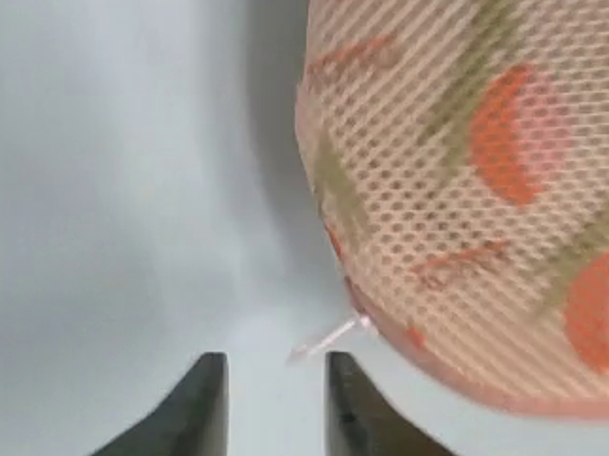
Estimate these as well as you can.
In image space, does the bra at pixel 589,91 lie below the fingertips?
no
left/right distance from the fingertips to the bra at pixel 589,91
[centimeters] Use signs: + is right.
+6.6
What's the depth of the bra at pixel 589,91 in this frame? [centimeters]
15.3
